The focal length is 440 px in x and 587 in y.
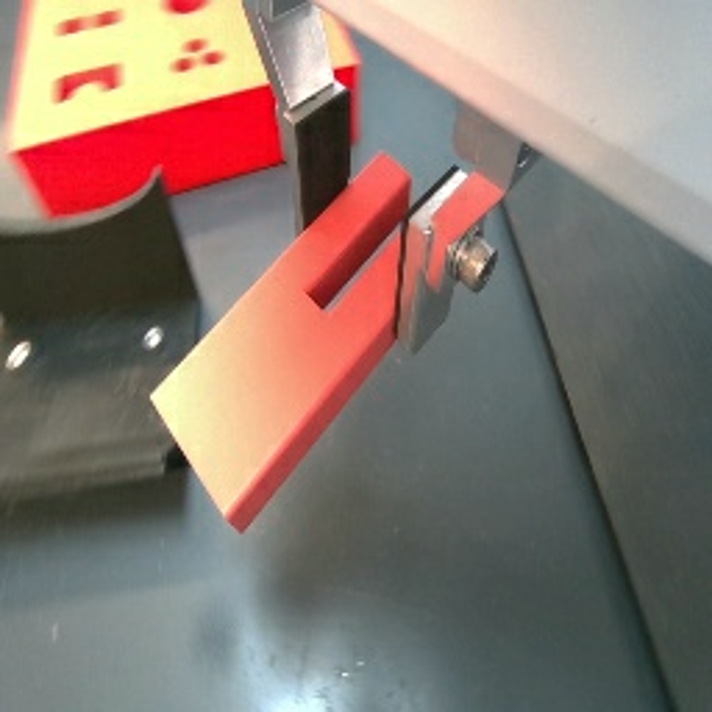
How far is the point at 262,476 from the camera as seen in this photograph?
0.120 metres

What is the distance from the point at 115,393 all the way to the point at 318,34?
185 mm

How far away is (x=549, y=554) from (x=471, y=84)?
0.186 meters

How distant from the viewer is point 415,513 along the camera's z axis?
8.47 inches

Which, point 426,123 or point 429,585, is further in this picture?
point 426,123

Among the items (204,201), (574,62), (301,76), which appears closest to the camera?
(574,62)

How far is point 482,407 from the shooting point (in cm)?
24.0

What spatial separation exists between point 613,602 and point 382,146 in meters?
0.270

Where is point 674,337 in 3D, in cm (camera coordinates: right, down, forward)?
(15.2, -0.6, 20.0)

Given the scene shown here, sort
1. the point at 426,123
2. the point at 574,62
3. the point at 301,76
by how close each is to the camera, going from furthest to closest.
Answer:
1. the point at 426,123
2. the point at 301,76
3. the point at 574,62

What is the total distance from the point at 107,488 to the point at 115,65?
0.226 meters

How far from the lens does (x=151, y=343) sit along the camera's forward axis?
0.810ft

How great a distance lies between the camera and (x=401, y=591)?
0.655ft

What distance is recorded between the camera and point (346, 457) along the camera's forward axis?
0.228 metres

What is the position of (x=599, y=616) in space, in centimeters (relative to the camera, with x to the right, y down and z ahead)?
(11.4, 8.8, 19.4)

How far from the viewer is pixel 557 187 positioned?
26.9cm

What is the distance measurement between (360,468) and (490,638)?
0.083 meters

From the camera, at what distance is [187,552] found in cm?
20.8

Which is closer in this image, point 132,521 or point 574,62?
point 574,62

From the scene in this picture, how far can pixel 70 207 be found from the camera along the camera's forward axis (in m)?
0.298

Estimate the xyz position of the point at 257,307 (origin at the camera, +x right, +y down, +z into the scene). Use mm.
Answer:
(-29, -12, 138)

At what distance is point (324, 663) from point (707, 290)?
212 mm

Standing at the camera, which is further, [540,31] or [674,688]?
[674,688]
